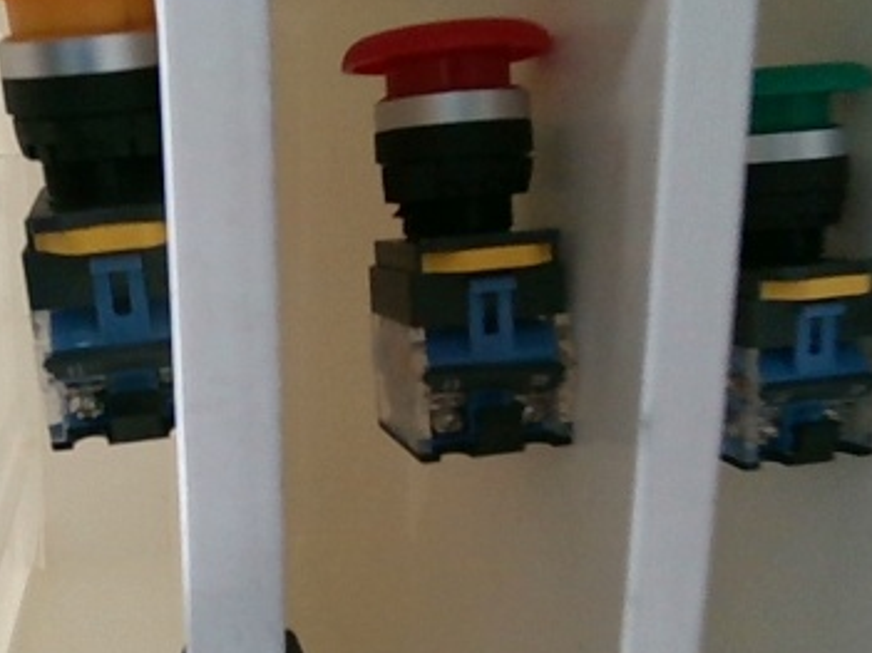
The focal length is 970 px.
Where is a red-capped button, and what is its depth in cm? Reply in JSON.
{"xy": [445, 55], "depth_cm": 16.9}
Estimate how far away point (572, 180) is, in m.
0.162
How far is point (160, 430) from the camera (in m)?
0.169
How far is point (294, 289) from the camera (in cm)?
27.6
